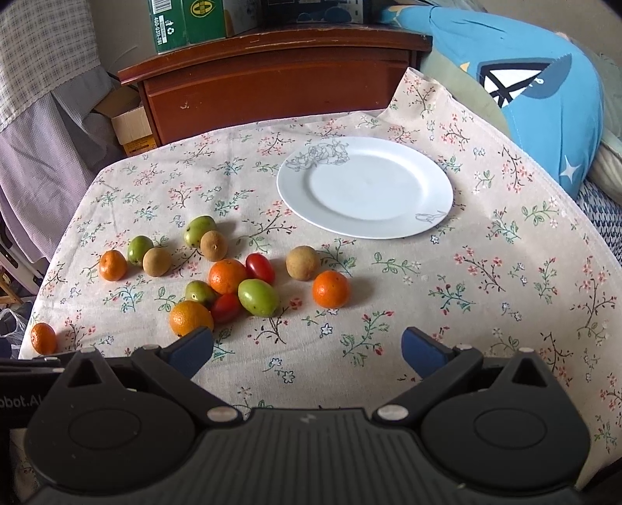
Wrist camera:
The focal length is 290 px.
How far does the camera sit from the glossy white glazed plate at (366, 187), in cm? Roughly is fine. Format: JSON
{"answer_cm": 33}
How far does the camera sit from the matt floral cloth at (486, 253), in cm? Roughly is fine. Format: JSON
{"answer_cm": 26}
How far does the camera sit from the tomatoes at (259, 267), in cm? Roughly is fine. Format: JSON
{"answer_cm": 24}
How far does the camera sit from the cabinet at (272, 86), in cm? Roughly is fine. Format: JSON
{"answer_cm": 39}
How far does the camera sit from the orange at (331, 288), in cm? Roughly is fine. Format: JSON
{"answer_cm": 22}
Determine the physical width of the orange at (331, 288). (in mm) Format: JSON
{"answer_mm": 30}
